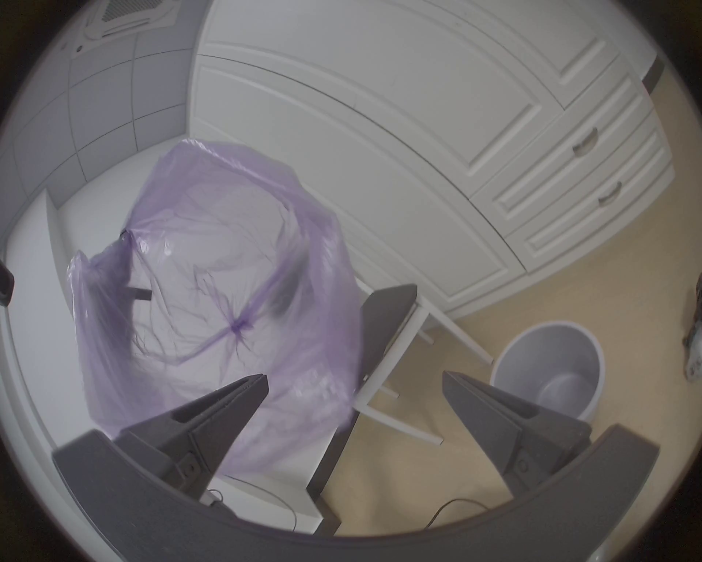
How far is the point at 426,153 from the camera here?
1.508 feet

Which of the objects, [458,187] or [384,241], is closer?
[458,187]

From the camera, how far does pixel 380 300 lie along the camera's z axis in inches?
25.61

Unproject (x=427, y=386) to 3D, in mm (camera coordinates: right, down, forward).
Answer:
(341, 464, 741)

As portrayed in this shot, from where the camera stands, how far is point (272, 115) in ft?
1.730

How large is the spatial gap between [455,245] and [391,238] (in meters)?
0.241

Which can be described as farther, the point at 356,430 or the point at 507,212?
the point at 356,430

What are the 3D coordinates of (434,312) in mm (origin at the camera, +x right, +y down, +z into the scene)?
(239, 88, 513)

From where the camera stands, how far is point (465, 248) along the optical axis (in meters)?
0.603

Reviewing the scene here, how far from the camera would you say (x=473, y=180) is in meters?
0.450

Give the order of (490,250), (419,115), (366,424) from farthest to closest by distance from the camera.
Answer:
(366,424)
(490,250)
(419,115)

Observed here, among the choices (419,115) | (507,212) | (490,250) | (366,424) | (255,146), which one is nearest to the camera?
(419,115)

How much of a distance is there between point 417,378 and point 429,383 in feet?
0.301

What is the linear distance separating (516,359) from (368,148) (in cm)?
69.5

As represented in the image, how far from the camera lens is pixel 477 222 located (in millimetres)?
524

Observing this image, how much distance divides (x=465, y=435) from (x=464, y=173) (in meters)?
0.799

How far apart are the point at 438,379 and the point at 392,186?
0.790 metres

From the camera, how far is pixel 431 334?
0.973m

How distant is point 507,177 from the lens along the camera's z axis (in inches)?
15.48

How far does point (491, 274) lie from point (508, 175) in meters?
0.369

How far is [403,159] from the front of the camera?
19.61 inches

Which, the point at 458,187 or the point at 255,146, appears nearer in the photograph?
the point at 458,187

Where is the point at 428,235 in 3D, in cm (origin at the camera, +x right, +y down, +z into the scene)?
(27.7, -16.5, 63.9)
